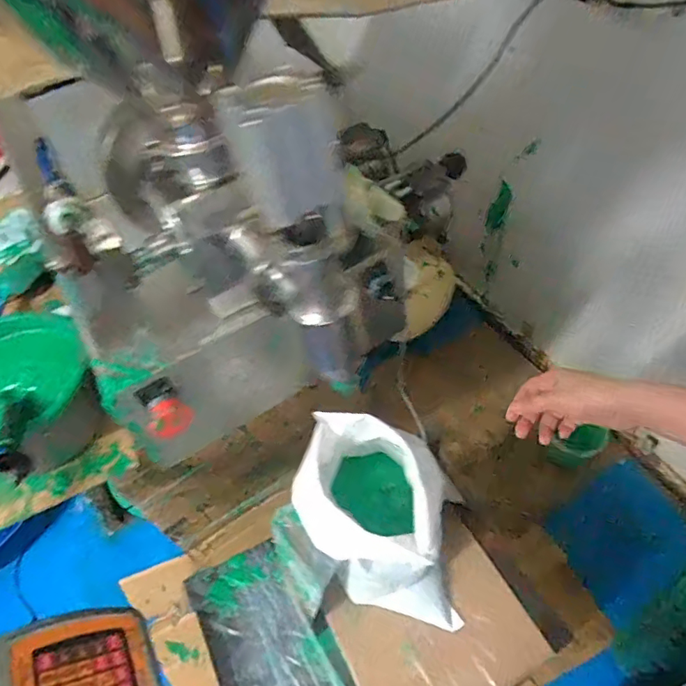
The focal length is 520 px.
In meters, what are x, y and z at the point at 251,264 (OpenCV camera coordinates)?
(-0.073, -0.062, 0.413)

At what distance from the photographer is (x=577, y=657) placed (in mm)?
1028

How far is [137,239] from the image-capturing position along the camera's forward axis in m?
0.515

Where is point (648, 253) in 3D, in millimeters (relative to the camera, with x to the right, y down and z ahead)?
(726, -213, 1238)

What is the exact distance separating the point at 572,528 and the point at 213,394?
3.209 ft

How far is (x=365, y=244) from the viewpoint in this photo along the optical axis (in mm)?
570

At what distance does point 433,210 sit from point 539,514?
80.2 cm

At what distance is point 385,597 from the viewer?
649 mm

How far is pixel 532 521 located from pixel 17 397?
43.50 inches

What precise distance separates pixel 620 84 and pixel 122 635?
3.784 feet

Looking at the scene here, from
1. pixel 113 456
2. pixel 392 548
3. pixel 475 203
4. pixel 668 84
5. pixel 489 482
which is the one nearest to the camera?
pixel 392 548

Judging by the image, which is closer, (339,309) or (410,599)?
(339,309)

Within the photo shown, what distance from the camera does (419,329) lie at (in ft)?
4.867

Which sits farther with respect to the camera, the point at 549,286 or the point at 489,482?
the point at 549,286

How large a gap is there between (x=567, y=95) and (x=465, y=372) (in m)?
0.752

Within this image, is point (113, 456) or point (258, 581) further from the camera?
point (258, 581)

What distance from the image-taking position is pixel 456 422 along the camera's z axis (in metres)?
1.365

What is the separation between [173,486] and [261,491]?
0.664ft

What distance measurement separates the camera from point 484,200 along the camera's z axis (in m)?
1.422

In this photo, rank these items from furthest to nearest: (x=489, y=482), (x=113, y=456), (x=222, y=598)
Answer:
(x=489, y=482) → (x=222, y=598) → (x=113, y=456)

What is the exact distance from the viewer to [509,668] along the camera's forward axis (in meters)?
0.632

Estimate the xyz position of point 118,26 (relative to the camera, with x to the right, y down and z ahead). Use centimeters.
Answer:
(-13.1, -18.5, 30.4)

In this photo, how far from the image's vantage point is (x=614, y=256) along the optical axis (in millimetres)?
1337
